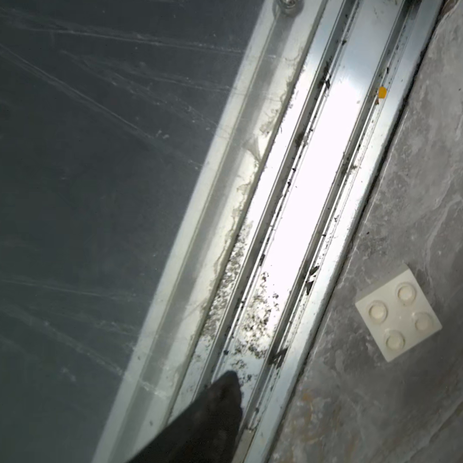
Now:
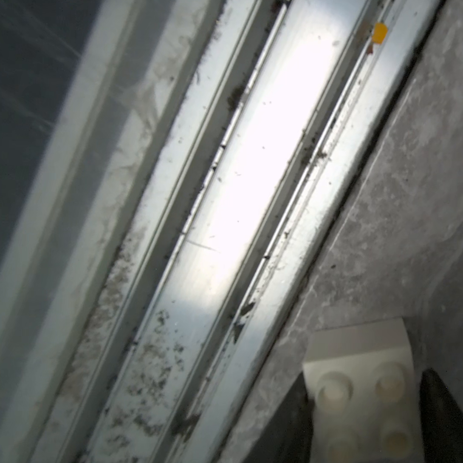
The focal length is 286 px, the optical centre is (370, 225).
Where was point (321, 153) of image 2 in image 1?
[353, 166]
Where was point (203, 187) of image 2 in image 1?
[282, 196]
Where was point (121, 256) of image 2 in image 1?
[239, 240]
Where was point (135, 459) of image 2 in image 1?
[250, 376]
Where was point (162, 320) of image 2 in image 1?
[264, 278]
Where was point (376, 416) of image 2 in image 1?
[404, 312]
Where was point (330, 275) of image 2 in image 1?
[366, 239]
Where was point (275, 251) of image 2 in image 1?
[329, 230]
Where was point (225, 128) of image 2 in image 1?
[294, 158]
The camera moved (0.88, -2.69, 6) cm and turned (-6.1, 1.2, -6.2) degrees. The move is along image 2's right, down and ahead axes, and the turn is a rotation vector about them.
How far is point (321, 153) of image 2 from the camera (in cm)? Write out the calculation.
Match in image 1: (353, 166)
Lens distortion: small, but non-square pixels can throw off triangulation
Depth by eye ~ 9.6 cm
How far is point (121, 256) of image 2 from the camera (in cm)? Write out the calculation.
Match in image 1: (239, 240)
Lens distortion: small
Corrected for the turn = (239, 240) rotated by (6.1, -1.2, 6.2) degrees = (232, 195)
Parallax in x = 232 - 121 = 111 px
Pixels from centre = 232 - 370 = -138 px
Depth = (focal length * move right - pixels from centre * move ahead) / parallax = (286 * 0.88 - (-138) * 6) / 111 = (251.68 - (-828)) / 111 = 1079.68 / 111 = 9.7 cm
